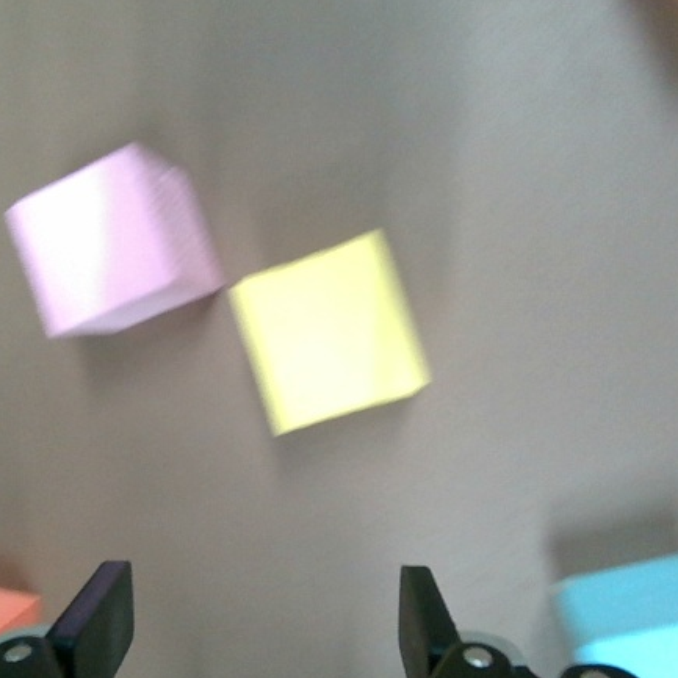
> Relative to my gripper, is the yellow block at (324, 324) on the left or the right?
right
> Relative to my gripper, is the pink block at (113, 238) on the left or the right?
left
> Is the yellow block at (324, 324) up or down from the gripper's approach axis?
up
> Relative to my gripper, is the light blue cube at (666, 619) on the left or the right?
right
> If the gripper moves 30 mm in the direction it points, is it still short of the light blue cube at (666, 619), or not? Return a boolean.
true
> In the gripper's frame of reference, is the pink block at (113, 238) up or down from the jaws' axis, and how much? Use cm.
up by 11.3 cm
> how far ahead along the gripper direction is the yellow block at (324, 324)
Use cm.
8.2 cm
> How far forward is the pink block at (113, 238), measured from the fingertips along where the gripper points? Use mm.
99 mm
